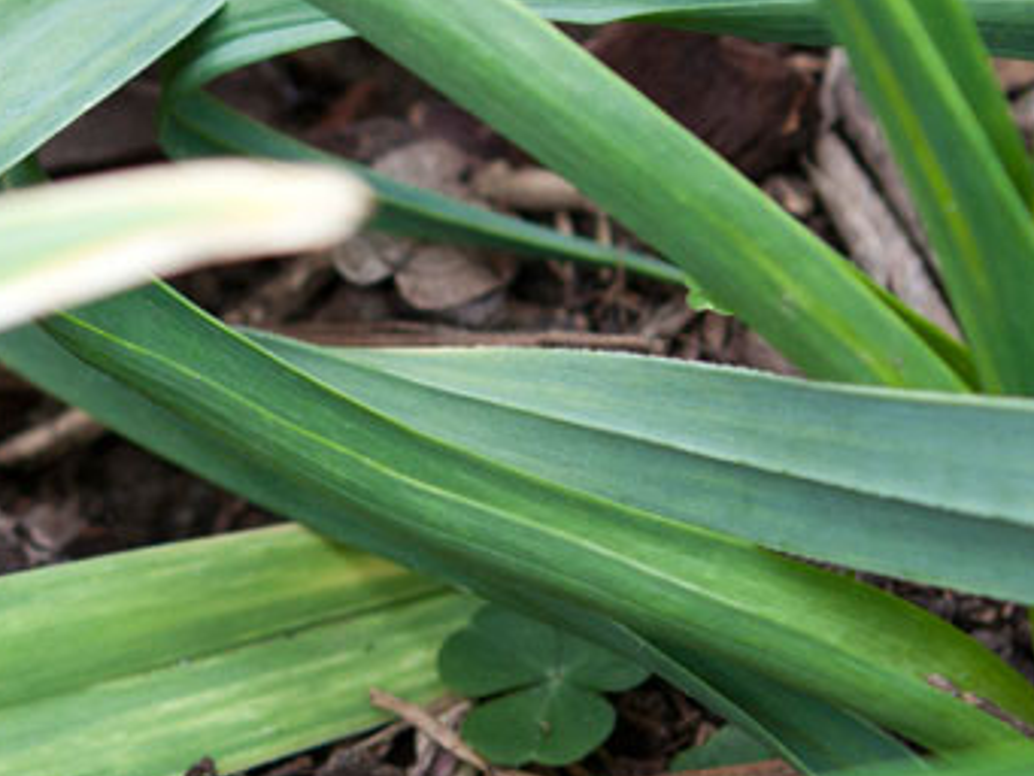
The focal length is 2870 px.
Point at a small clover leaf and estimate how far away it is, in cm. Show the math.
Location: (532, 689)
Opposite edges: (441, 656), (617, 719)
Span in the image = √((617 - 441)² + (719 - 656)²) = 187 px
Actual span ≈ 2.4 cm
Distance from the camera = focal length × actual span / span in the image = 2870 × 2.4 / 187 = 36.8 cm
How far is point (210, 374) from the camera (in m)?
0.322
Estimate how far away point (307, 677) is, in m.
0.371
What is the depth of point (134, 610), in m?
0.365
